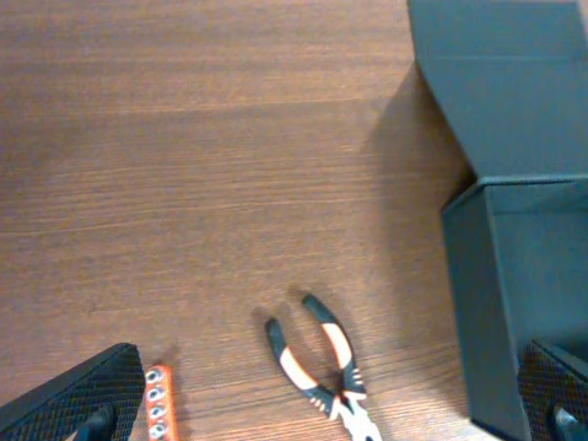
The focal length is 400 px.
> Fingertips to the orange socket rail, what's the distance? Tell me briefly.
26.5 centimetres.
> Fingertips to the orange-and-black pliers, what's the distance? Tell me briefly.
23.8 centimetres.
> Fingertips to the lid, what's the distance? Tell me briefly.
33.3 centimetres.
